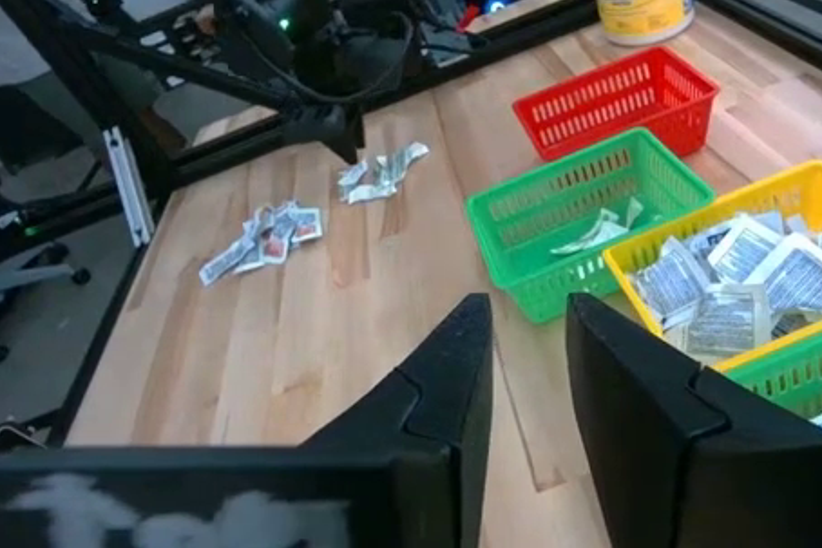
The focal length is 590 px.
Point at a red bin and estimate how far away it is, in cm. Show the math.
Position in the image: (621, 102)
Edge pixels: (513, 106), (714, 100)
Apparent span = √((714 - 513)² + (106 - 100)²) = 201 px
Actual span ≈ 17.7 cm
Depth = focal length × actual span / apparent span = 590 × 17.7 / 201 = 52.0 cm
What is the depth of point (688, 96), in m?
0.51
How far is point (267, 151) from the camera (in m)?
0.79
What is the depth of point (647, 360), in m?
0.08
